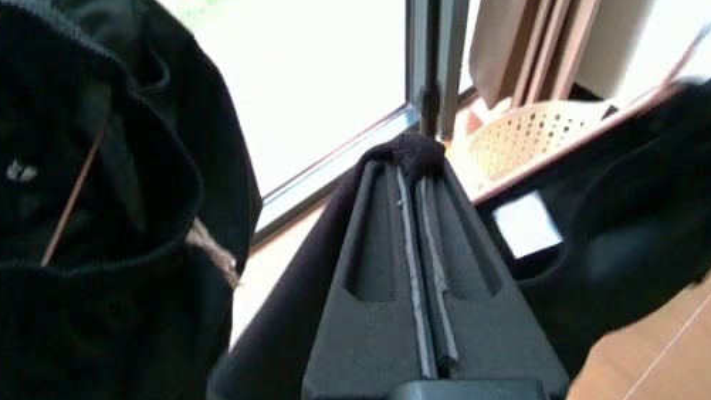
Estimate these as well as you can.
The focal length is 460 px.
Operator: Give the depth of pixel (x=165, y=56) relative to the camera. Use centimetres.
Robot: 42.8 centimetres
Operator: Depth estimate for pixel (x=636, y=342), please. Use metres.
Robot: 1.174 metres
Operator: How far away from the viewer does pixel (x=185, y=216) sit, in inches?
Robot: 15.0 inches
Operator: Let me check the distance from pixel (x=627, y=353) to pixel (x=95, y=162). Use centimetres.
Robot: 127.2 centimetres
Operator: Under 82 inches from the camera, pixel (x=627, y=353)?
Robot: yep
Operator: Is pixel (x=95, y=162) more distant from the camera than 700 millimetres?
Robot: nope
